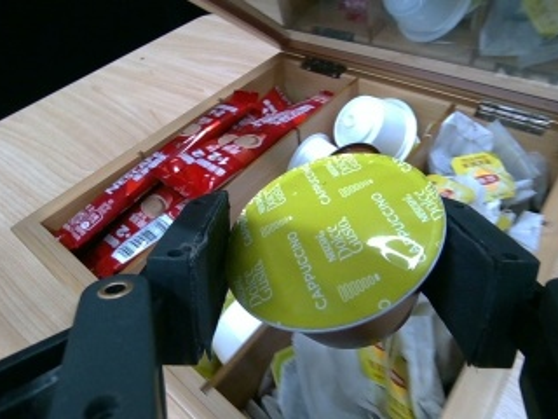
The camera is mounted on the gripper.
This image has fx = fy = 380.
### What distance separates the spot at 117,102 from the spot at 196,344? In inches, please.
16.6

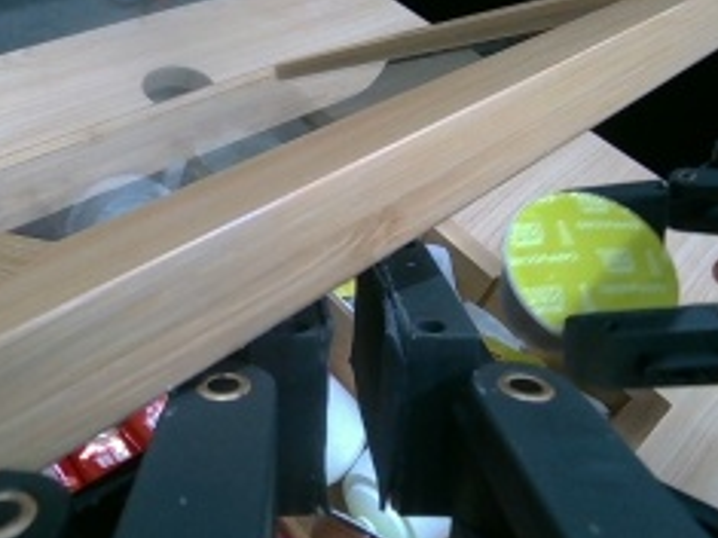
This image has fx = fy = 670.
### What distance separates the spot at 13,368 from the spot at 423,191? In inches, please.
2.2

